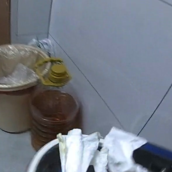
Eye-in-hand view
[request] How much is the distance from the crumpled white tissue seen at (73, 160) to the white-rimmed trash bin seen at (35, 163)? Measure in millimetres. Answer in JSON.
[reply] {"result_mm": 259}
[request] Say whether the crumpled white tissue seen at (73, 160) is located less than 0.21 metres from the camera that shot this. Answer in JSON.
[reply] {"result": true}
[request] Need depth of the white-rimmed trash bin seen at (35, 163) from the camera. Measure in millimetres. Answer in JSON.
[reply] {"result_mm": 338}
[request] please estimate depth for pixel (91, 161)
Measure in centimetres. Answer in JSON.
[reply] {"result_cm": 12.7}
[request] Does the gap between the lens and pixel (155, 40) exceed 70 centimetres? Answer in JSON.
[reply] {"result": false}
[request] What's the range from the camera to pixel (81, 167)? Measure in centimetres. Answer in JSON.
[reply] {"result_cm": 12.0}
